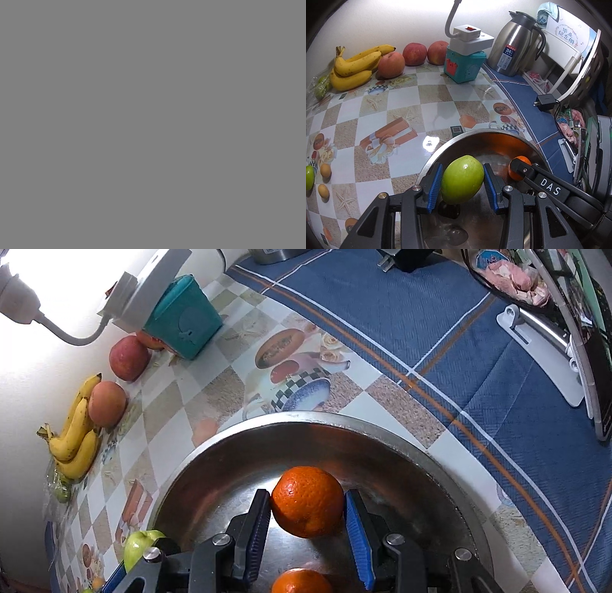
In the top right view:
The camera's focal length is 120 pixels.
How far back from the lens is the green apple located at (462, 179)? Round it.
It's roughly 4 inches from the lens.

Between the teal box located at (464, 66) and the green apple located at (462, 179), what's the distance? Round it.
They're about 9 inches apart.

I want to know how far the teal box located at (464, 66) is from the camera. Round it.
It's 9 inches away.

distance camera the steel bowl located at (478, 134)
Round it.
About 7 inches from the camera.

Please tell me the depth of the steel thermos located at (514, 48) as seen from the camera. Round it.
Approximately 11 inches.

